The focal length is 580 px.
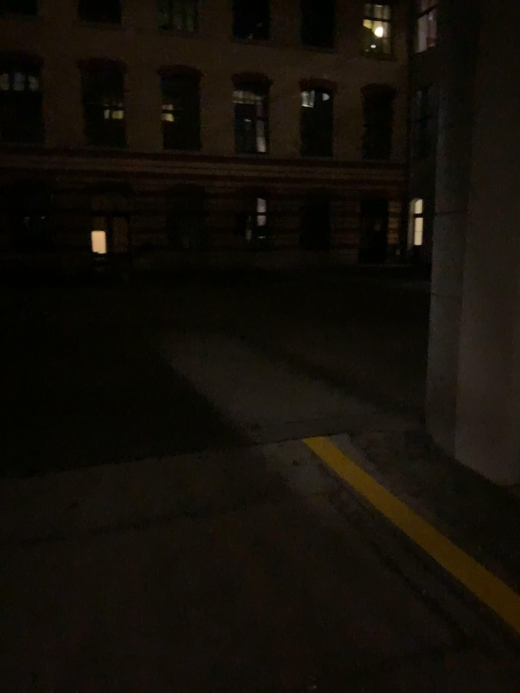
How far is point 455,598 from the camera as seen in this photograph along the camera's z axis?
88.8 inches

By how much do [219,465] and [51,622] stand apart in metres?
1.46

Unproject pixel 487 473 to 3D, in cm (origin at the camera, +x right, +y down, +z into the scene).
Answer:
(125, 74, 317)

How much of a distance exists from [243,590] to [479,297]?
1938 mm

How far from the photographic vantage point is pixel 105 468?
11.1 ft

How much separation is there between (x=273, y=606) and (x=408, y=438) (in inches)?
73.6

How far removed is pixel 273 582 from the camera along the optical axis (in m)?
2.35

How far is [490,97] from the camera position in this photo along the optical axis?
2980 millimetres

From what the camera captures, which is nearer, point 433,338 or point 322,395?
point 433,338

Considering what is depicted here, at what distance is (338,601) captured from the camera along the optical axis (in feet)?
7.36

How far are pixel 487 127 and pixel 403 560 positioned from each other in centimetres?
219

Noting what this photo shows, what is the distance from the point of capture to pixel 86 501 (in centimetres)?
300

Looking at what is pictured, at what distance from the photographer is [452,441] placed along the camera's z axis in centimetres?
356

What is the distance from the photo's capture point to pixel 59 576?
2371 mm

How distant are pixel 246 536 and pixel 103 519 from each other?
2.34 feet

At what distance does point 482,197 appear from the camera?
307cm

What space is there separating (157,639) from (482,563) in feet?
4.47

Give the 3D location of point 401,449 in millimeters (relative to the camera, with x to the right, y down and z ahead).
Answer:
(890, 693, 3635)

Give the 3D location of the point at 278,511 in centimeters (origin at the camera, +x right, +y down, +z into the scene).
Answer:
(10, 87, 290)
